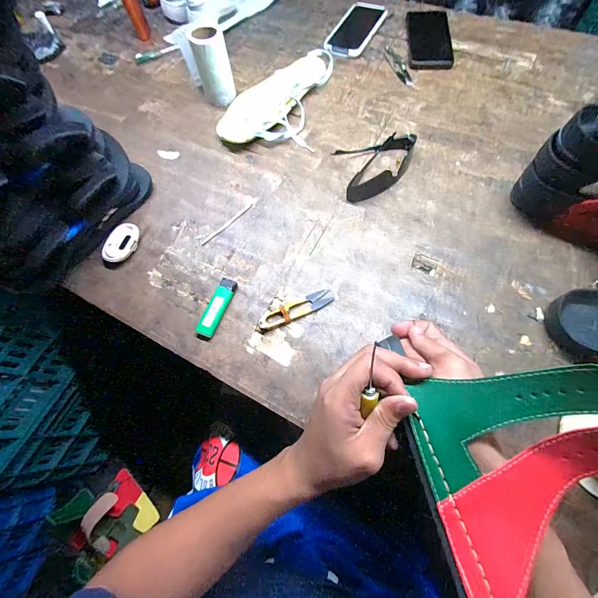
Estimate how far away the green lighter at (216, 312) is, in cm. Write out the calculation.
Opposite edges: (231, 279), (201, 338)
True size parallel to the image plane ≈ 8.8 cm
Apparent size = √((231 − 201)² + (338 − 279)²) = 66 px
Focal length ≈ 300 px
Distance = focal length × true size / apparent size = 300 × 8.8 / 66 = 40.0 cm
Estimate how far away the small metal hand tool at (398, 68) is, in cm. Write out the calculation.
Opposite edges: (385, 46), (412, 86)
True size parallel to the image plane ≈ 9.0 cm
Apparent size = √((412 − 385)² + (86 − 46)²) = 48 px
Distance = focal length × true size / apparent size = 300 × 9.0 / 48 = 56.2 cm
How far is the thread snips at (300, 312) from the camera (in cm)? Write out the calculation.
Opposite edges: (257, 325), (334, 294)
True size parallel to the image plane ≈ 10.7 cm
Apparent size = √((334 − 257)² + (325 − 294)²) = 83 px
Distance = focal length × true size / apparent size = 300 × 10.7 / 83 = 38.7 cm
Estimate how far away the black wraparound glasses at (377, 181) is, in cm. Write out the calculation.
Opposite edges: (337, 155), (412, 133)
True size parallel to the image plane ≈ 12.1 cm
Apparent size = √((412 − 337)² + (155 − 133)²) = 78 px
Distance = focal length × true size / apparent size = 300 × 12.1 / 78 = 46.5 cm
